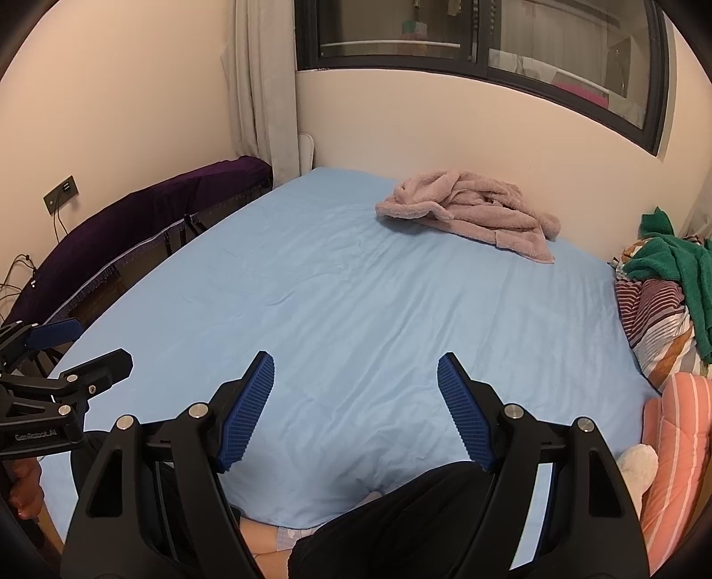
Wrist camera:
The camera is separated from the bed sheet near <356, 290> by 0.63 m.
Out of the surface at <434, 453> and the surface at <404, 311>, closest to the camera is the surface at <434, 453>.
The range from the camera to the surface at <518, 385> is 0.44 m.
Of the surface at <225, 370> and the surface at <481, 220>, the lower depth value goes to the surface at <225, 370>.
